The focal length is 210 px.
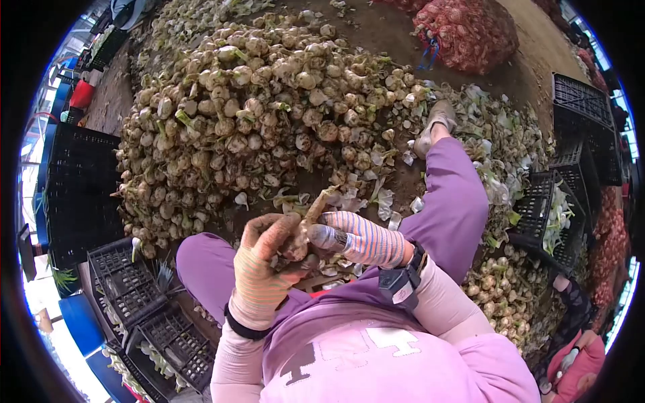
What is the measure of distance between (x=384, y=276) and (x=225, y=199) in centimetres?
58.5

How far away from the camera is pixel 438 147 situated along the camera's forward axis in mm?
449

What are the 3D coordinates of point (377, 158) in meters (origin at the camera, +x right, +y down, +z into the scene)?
(0.140, -0.149, 0.576)

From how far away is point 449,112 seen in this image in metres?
0.542

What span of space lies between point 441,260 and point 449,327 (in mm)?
108

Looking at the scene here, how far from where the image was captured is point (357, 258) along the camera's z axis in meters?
0.228

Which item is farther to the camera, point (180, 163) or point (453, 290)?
point (180, 163)

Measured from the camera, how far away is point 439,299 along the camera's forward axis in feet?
0.794

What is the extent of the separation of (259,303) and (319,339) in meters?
0.103

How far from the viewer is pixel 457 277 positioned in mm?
269

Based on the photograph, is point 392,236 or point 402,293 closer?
point 402,293

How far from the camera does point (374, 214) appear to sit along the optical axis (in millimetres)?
620

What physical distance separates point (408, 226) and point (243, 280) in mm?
292

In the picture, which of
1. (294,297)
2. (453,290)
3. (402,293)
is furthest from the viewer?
(294,297)

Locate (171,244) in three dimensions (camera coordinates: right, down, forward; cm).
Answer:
(-55.1, 12.1, 55.8)

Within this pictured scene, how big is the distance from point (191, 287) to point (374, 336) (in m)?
0.373

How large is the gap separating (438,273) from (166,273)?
0.806 m

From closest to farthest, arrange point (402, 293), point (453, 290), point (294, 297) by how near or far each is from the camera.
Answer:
point (402, 293), point (453, 290), point (294, 297)

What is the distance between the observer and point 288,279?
22.8cm

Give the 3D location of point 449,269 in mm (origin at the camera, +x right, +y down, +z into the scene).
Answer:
(187, 93, 273)

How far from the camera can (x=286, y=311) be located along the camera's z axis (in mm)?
375

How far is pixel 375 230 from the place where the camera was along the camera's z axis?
239 millimetres
